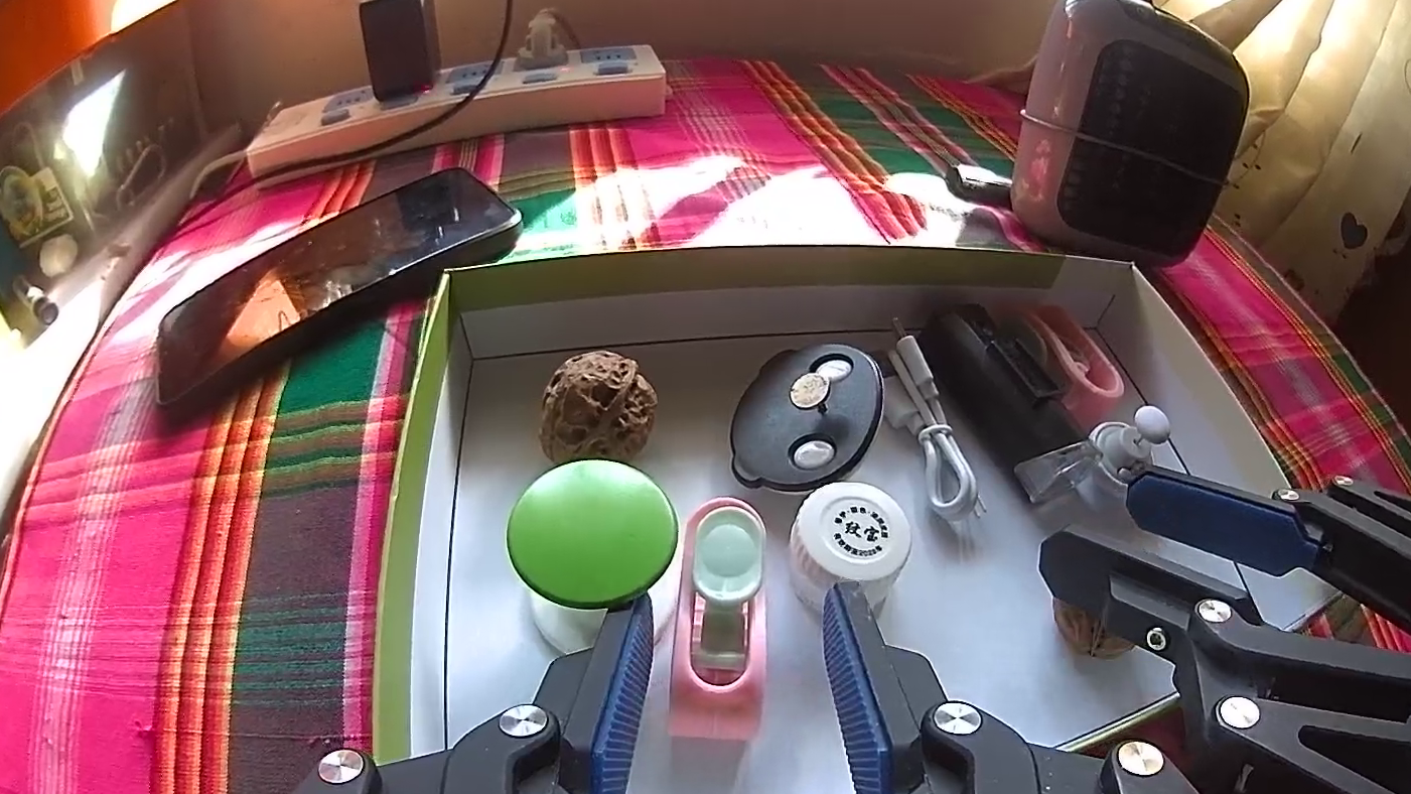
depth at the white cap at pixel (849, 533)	13 cm
